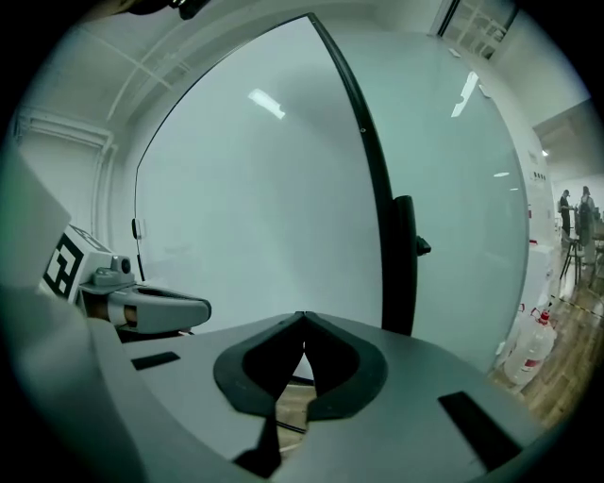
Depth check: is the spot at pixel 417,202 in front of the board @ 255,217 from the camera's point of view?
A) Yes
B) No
B
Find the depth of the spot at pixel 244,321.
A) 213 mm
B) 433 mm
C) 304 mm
C
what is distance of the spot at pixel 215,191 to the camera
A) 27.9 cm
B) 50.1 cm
A
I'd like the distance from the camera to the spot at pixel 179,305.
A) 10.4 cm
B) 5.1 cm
A
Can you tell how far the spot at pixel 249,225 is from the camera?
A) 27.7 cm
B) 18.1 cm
A
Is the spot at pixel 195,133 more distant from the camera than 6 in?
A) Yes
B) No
A
